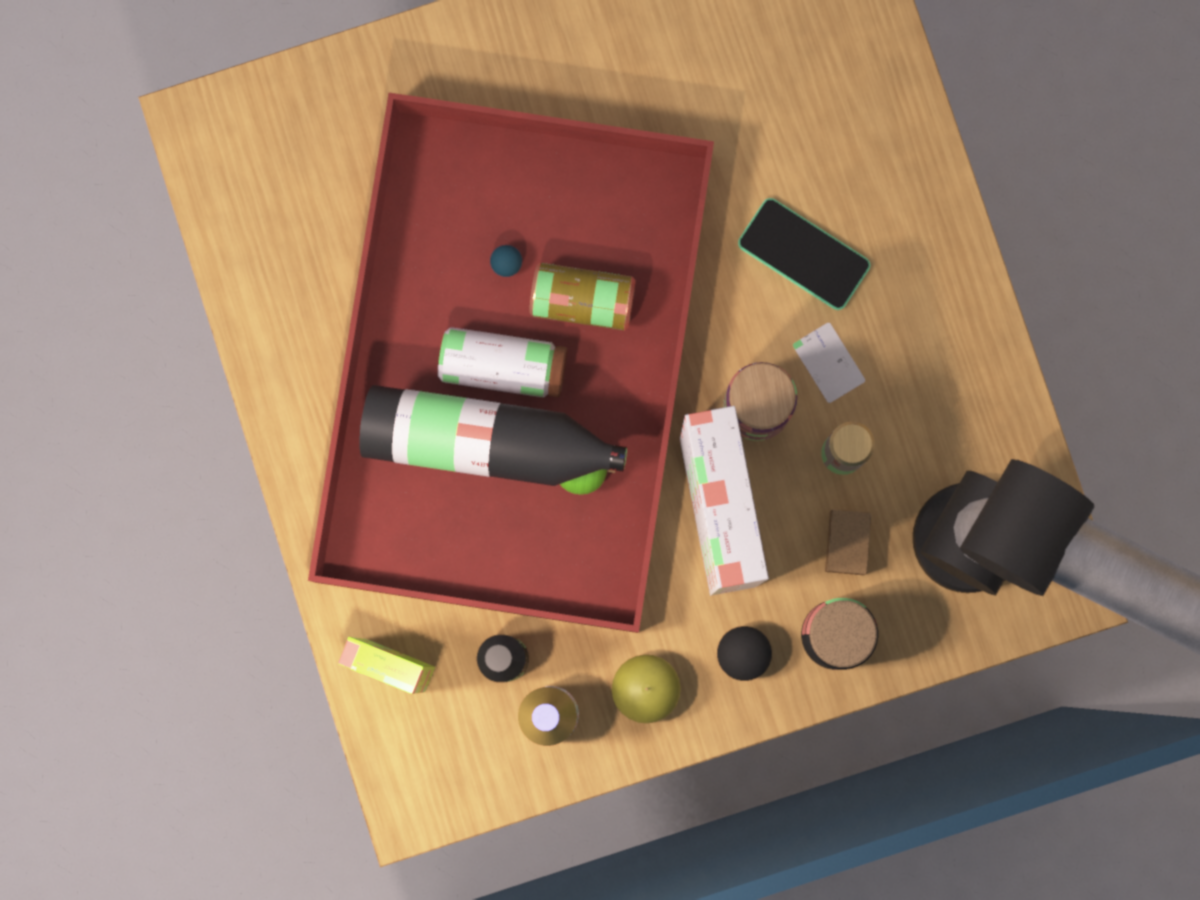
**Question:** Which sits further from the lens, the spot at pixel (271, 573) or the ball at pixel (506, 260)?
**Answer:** the spot at pixel (271, 573)

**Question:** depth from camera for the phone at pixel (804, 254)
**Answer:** ~3.07 metres

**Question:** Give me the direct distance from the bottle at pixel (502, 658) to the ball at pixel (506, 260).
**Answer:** ~0.50 metres

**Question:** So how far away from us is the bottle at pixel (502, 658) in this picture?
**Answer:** ~2.86 metres

